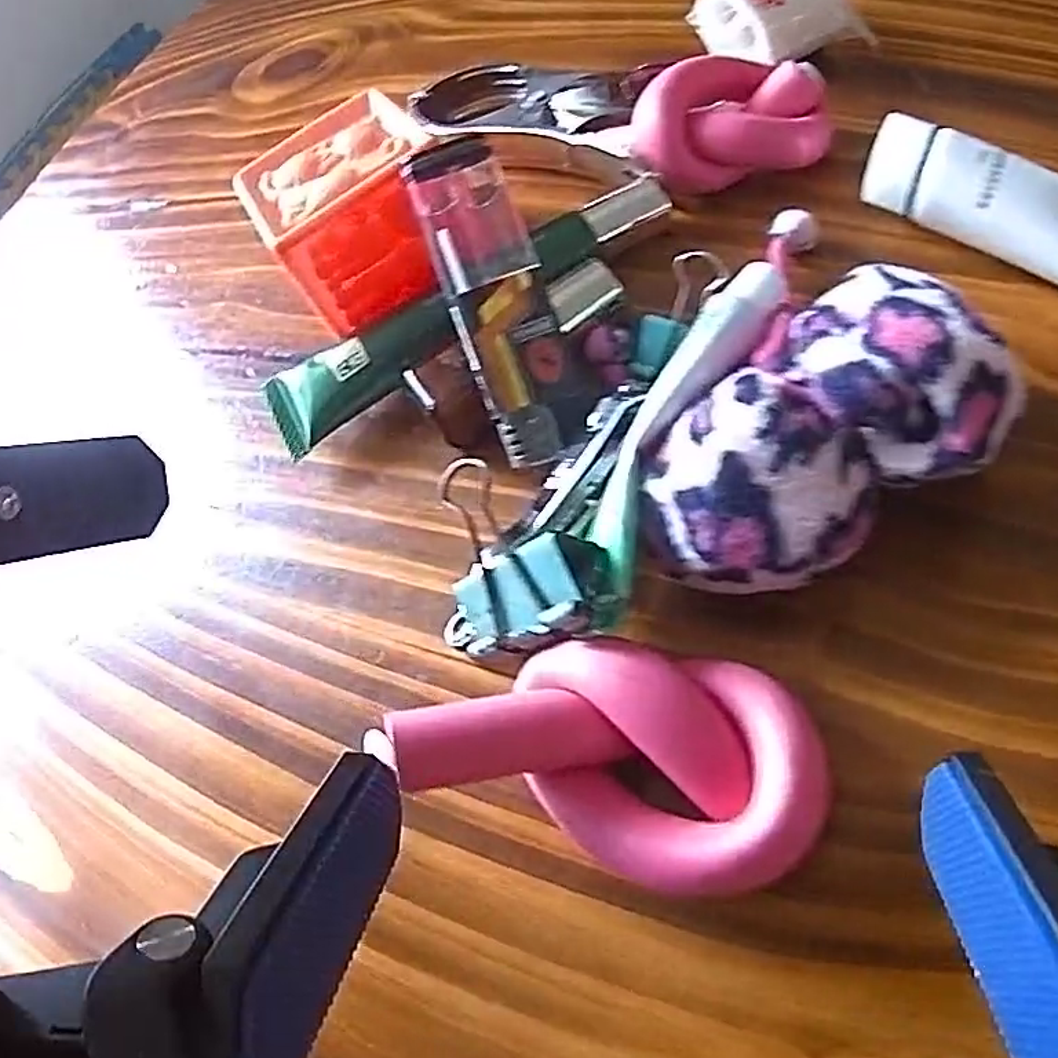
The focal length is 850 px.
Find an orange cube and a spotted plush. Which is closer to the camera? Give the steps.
Orange cube: at (340, 207), depth ≈ 19.7 cm
Spotted plush: at (823, 427), depth ≈ 16.0 cm
Comparison: 16.0 < 19.7
Closer to the camera: spotted plush
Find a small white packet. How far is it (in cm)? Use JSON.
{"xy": [774, 7], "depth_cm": 23.9}
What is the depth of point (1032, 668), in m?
0.17
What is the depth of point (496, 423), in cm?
21.7
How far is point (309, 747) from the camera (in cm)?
18.8
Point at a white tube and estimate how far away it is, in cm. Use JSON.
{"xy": [1043, 227], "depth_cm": 19.6}
